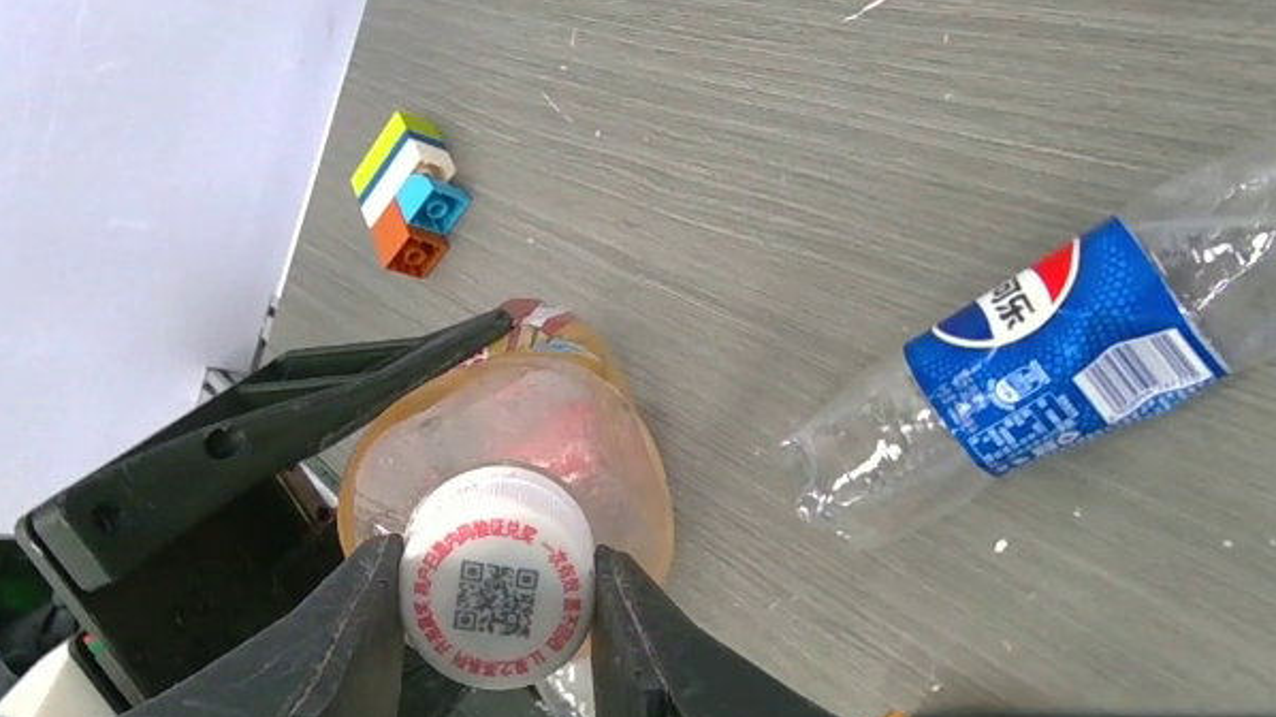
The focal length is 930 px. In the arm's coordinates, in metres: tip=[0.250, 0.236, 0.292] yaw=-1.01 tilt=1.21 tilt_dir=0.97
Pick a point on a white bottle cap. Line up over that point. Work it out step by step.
White bottle cap: at (498, 579)
Going straight down, the gripper lands at: (1057, 584)
Error right in the picture ≈ 0.012 m, ignoring height (the point only appears left of the landing spot because of the viewpoint)
Error up in the picture ≈ -0.004 m
Picture right, in the arm's axes = (cos(yaw), sin(yaw)) = (cos(-1.01), sin(-1.01)) = (0.532, -0.847)
Picture up, in the arm's axes = (-sin(yaw), cos(yaw)) = (0.847, 0.532)
Move = error right * picture right + error up * picture up = 0.012 * (0.532, -0.847) + (-0.004) * (0.847, 0.532) = (0.003, -0.012) m
Goal = tip + move = (0.250, 0.236) + (0.003, -0.012) = (0.253, 0.224) m
Distance to move = sqrt(0.003^2 + (-0.012)^2) = 0.012 m
Lined up already (within 0.02 m)? 0.012 < 0.02, so yes
